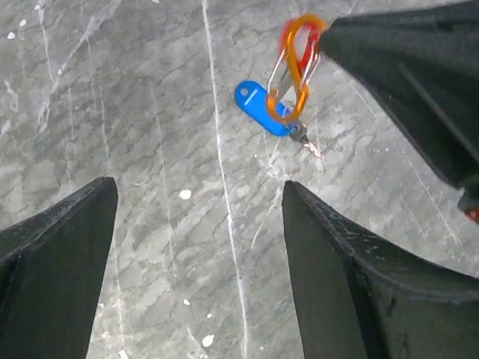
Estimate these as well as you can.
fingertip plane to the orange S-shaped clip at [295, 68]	0.072 m
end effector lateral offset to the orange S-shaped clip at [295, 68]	right: 0.034 m
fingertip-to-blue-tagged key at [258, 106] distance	0.159 m
